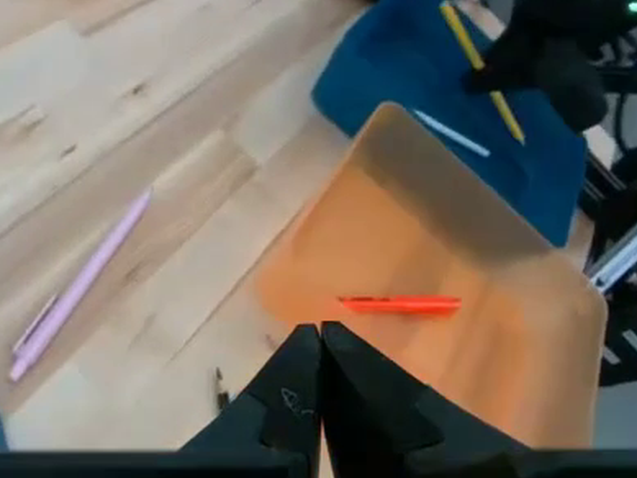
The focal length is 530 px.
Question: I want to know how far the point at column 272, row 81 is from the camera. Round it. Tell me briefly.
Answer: Approximately 46 centimeters.

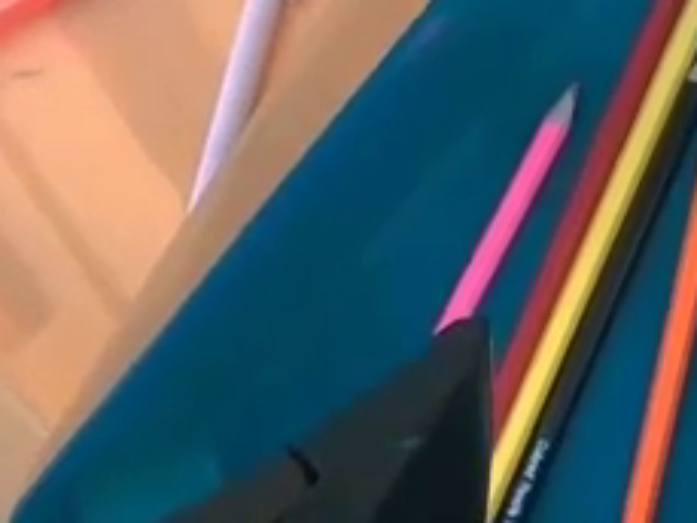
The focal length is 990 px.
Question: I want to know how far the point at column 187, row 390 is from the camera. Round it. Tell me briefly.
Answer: Approximately 27 centimeters.

